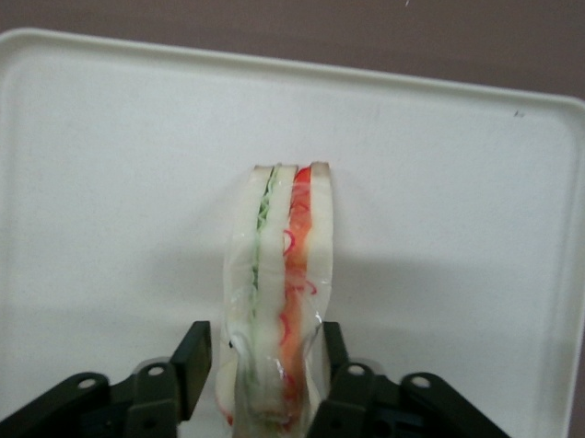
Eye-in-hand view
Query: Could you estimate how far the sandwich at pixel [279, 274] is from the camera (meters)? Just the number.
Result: 0.158
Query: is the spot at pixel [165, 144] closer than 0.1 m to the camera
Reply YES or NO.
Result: NO
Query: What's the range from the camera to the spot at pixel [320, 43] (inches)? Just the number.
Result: 8.5
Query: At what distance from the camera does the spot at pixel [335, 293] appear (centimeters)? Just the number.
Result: 22.2
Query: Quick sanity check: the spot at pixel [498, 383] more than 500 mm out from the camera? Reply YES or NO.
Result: NO
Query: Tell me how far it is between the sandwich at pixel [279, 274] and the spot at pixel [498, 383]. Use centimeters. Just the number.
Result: 18.0
